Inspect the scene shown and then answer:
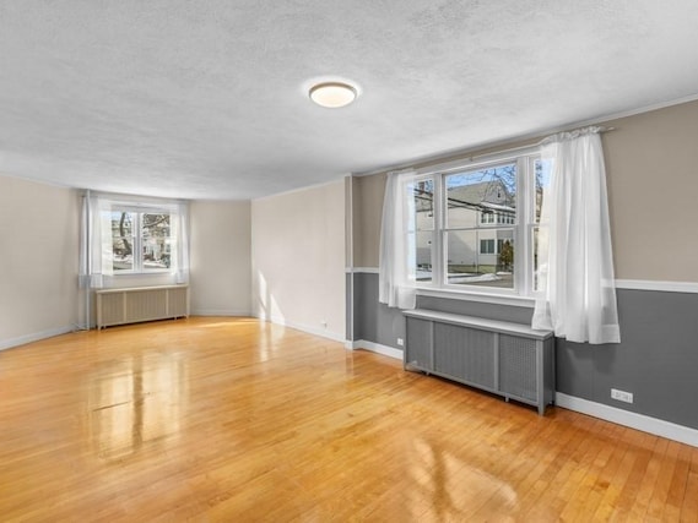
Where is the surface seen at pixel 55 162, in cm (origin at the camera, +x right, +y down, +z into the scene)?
(-359, -122, 444)

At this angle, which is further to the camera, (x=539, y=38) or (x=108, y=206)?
(x=108, y=206)

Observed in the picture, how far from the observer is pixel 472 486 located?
2131 millimetres

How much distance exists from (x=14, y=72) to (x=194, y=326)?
16.8ft

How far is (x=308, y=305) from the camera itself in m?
6.19

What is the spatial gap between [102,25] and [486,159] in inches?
130

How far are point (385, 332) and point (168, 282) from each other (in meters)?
4.95

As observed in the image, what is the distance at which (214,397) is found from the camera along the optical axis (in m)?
3.47

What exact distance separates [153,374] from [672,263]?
16.5ft

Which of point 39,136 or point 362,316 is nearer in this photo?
point 39,136

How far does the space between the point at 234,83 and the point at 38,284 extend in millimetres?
5533

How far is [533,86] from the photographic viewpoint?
2.40 m

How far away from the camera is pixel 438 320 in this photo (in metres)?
3.85

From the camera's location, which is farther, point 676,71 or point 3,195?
point 3,195

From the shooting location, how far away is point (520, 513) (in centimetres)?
191

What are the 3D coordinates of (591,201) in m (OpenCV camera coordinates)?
(2.00, -0.49, 2.92)

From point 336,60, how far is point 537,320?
8.89 feet

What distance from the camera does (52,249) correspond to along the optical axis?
591cm

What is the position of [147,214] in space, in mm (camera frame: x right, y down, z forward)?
(-4063, -942, 7295)

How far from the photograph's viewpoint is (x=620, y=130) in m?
2.87

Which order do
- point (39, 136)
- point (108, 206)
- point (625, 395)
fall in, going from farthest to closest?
point (108, 206) > point (39, 136) > point (625, 395)

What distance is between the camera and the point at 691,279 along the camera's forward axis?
101 inches

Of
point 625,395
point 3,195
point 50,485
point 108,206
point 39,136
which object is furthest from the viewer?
point 108,206
